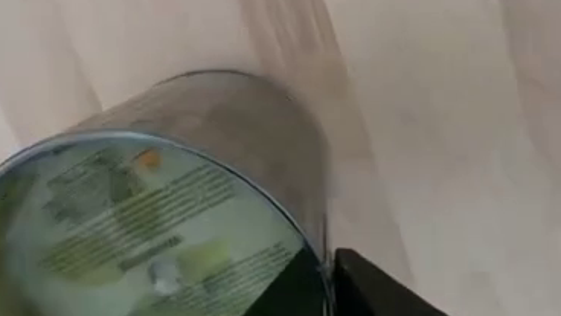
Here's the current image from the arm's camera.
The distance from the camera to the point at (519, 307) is 7.7 inches.
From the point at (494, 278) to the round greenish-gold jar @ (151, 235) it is 5.5 inches.
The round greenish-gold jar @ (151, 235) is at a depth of 5.0 inches.
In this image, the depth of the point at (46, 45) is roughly 8.8 inches.
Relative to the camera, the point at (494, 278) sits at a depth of 7.7 inches.
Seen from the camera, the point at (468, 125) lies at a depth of 7.1 inches.
